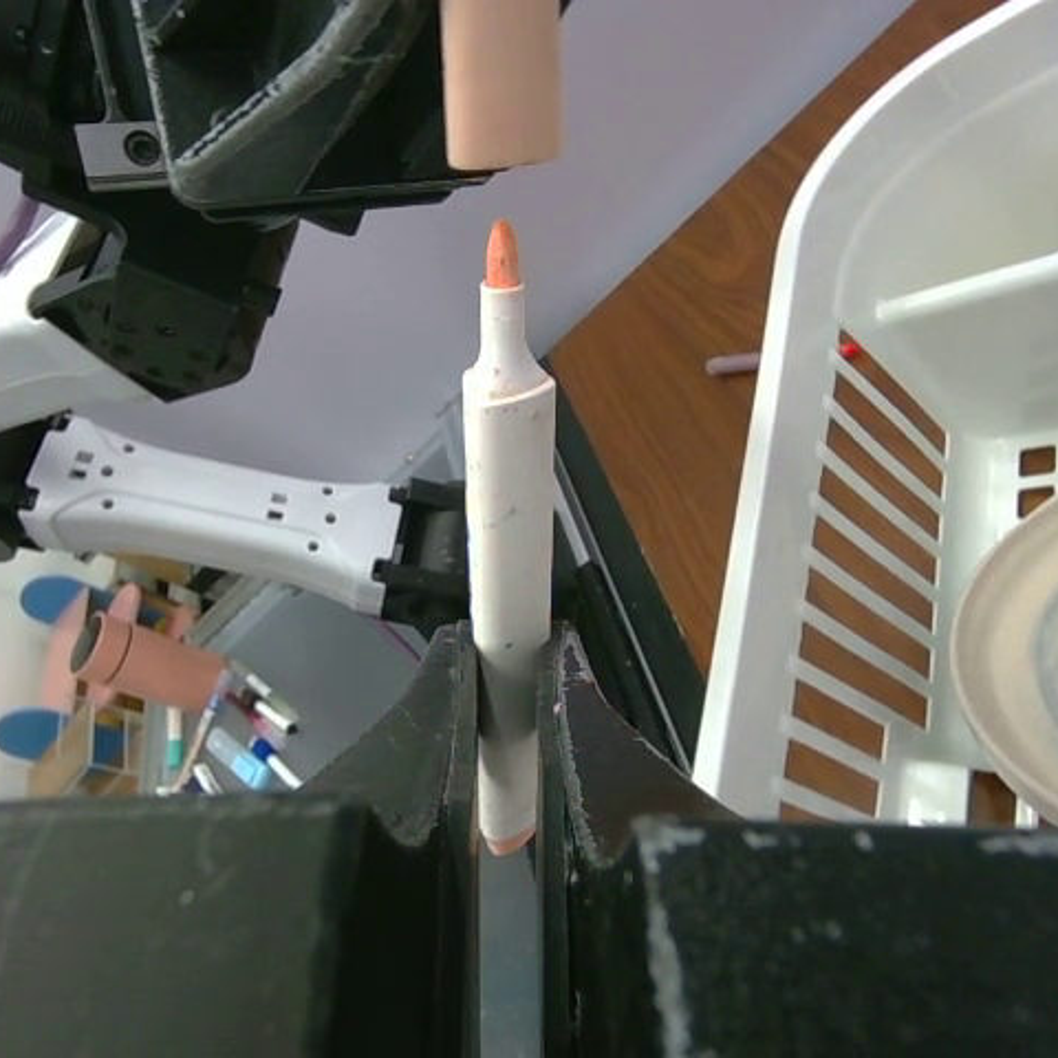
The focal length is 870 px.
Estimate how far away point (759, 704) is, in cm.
29.5
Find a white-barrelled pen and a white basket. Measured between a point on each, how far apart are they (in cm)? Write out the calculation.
White-barrelled pen: pixel (508, 391), depth ≈ 11.1 cm
White basket: pixel (988, 225), depth ≈ 37.4 cm
Offset across the image ≈ 23.8 cm
Depth offset = 37.4 − 11.1 = 26.3 cm
Distance = √(offset across the image² + depth offset²) = √(23.8² + 26.3²) = 35.5 cm
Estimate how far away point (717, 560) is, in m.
0.521
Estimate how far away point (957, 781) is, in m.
0.332
